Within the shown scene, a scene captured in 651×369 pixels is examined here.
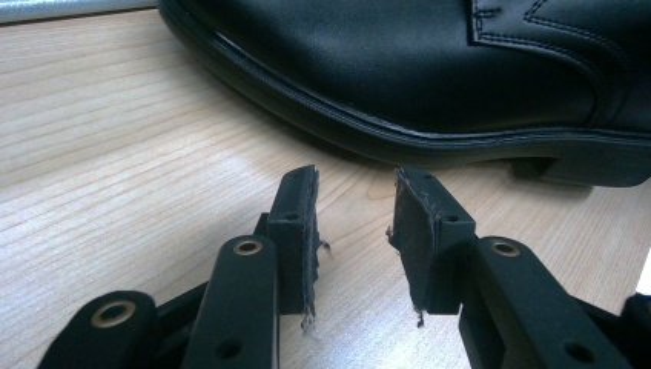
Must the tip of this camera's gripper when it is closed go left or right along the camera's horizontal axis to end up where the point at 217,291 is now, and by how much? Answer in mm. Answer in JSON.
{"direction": "left", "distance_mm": 30}

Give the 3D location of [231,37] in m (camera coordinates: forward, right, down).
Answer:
(0.140, -0.039, -0.062)

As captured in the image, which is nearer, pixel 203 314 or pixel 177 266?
pixel 203 314

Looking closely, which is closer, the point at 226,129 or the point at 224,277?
the point at 224,277

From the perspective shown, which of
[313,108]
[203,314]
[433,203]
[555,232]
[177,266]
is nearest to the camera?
[203,314]

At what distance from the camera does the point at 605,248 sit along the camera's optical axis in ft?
0.64

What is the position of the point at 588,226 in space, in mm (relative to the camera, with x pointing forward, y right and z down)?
(200, 161, 26)

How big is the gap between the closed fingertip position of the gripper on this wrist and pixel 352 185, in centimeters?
4.7

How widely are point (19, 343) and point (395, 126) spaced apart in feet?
0.48

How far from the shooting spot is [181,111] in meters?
0.15

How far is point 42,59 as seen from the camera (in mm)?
142

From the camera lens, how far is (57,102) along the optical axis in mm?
134

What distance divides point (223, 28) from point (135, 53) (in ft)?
0.18

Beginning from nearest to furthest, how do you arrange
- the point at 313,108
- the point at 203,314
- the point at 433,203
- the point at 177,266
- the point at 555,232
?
the point at 203,314 → the point at 433,203 → the point at 177,266 → the point at 313,108 → the point at 555,232

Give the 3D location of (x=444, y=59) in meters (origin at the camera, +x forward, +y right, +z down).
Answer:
(0.140, 0.051, -0.053)

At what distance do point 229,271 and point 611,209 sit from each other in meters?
0.26

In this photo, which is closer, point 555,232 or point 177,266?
point 177,266

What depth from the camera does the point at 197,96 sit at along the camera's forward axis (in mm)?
158

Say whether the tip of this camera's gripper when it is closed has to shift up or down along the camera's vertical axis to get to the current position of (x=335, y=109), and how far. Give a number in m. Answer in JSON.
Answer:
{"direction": "up", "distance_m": 0.038}

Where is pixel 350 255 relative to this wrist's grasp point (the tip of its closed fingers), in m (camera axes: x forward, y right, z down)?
(0.026, 0.000, 0.023)

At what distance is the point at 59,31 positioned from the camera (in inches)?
6.00

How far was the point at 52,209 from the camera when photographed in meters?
0.11

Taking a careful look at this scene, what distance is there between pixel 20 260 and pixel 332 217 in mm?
107

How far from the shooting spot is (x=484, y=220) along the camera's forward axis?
17.5cm

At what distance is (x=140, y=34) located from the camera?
0.17 m

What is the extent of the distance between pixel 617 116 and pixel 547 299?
0.474ft

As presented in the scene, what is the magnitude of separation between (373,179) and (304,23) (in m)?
0.08
